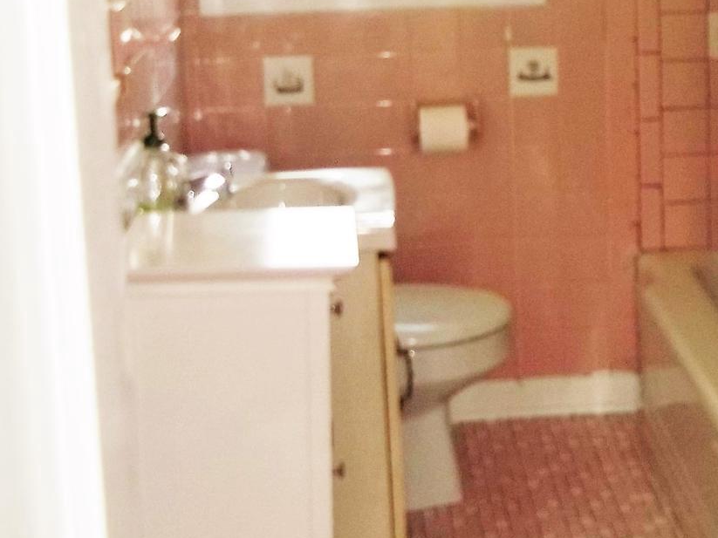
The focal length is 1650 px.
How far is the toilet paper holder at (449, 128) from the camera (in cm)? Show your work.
Endpoints: (417, 126), (475, 126)
Actual size ≈ 13.0 cm
Apparent size = 475 − 417 = 58 px
Depth = focal length × actual size / apparent size = 1650 × 13.0 / 58 = 369.8 cm
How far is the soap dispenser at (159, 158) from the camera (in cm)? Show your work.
Endpoints: (158, 109), (162, 210)
Actual size ≈ 16.1 cm
Apparent size = √((162 − 158)² + (210 − 109)²) = 101 px
Depth = focal length × actual size / apparent size = 1650 × 16.1 / 101 = 263.0 cm
